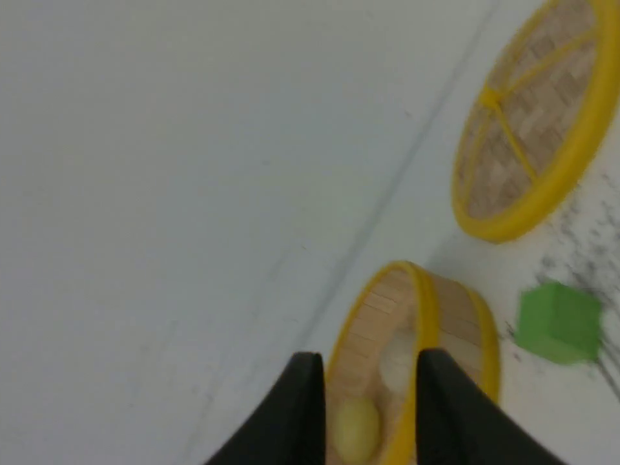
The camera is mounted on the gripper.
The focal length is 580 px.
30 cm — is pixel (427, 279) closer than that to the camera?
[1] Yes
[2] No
[2]
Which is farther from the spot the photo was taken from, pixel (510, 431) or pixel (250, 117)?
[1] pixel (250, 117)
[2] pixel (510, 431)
[1]
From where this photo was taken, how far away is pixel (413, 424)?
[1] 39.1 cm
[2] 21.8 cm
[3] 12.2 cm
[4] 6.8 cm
[1]
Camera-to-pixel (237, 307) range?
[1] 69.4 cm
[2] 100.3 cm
[2]
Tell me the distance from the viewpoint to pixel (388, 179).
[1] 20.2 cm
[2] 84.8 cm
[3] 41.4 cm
[2]
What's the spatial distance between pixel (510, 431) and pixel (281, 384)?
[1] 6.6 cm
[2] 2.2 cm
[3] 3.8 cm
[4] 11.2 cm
[3]
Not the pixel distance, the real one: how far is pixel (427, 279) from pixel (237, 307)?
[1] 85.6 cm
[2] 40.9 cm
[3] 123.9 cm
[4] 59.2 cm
[4]
